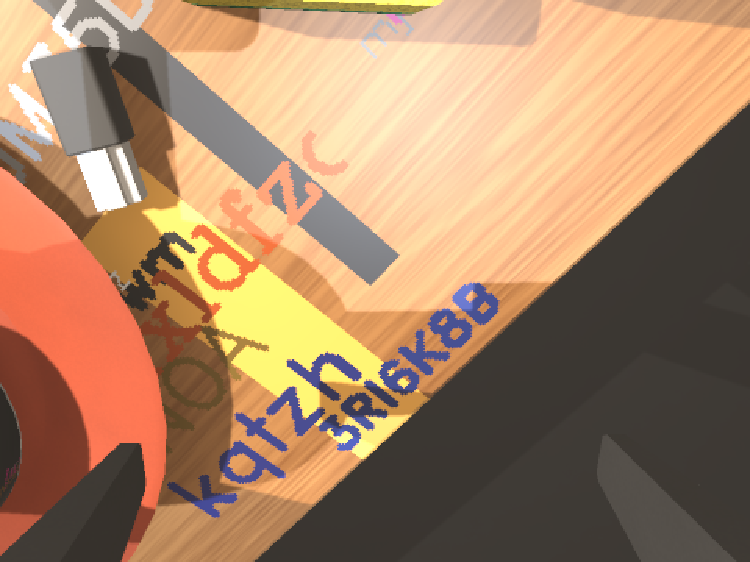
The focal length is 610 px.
sideways and up-down fingertip shift to the plug: Left: 65 millimetres, up: 71 millimetres.
the spot at <153, 289> alignment move from the gripper axis: Left: 60 millimetres, up: 23 millimetres.
wrist-cam vertical offset from the gripper axis to the plate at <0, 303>: Up: 21 millimetres.
the plug depth along approach from the fingertips: 34 millimetres.
the plate side relative to gripper (left/right): Left.
fingertip offset to the spot at <186, 94>: Left: 46 millimetres, up: 77 millimetres, forward: 47 millimetres.
the spot at <292, 416> separation from fingertips: 57 millimetres.
fingers to the plate forward along the tool axis: 43 millimetres.
